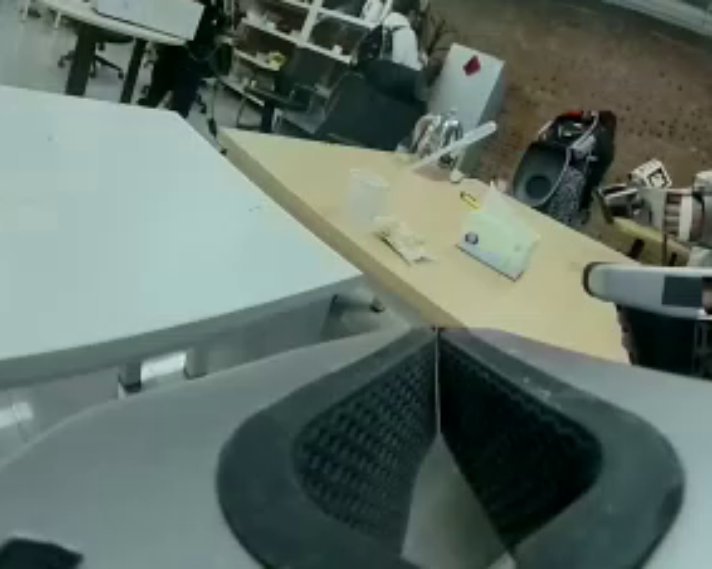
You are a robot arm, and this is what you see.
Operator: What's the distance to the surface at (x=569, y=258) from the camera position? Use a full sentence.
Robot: In this image, the depth of the surface at (x=569, y=258) is roughly 0.890 m.
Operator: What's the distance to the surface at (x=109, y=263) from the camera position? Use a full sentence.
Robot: In this image, the depth of the surface at (x=109, y=263) is roughly 0.349 m.
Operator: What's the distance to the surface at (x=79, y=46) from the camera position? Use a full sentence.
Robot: In this image, the depth of the surface at (x=79, y=46) is roughly 1.858 m.
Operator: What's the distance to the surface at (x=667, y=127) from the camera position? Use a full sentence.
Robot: In this image, the depth of the surface at (x=667, y=127) is roughly 2.472 m.
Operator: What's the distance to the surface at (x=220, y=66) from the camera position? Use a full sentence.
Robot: In this image, the depth of the surface at (x=220, y=66) is roughly 2.468 m.
